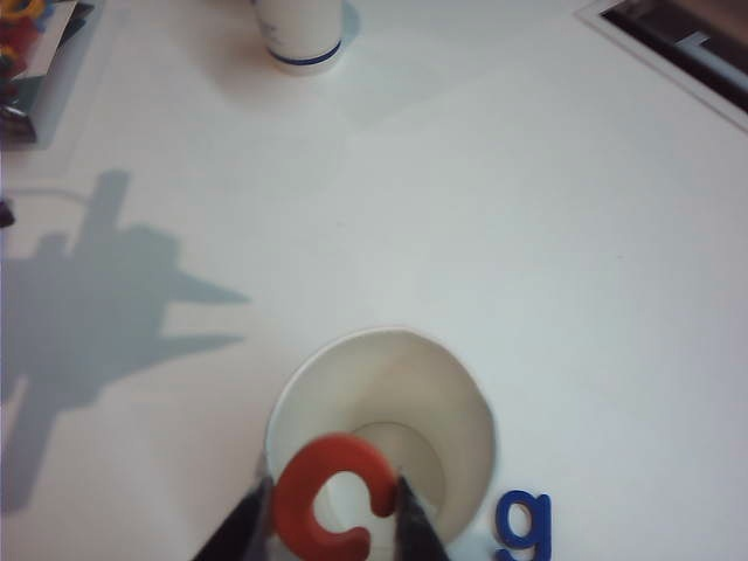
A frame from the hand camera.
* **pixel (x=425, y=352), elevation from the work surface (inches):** 3.1
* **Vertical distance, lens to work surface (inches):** 9.9
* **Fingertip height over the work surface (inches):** 5.9
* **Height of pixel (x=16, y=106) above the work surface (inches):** 1.1
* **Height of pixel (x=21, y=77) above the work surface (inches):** 1.2
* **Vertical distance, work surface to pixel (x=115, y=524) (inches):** 0.0
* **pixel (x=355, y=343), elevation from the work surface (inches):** 3.2
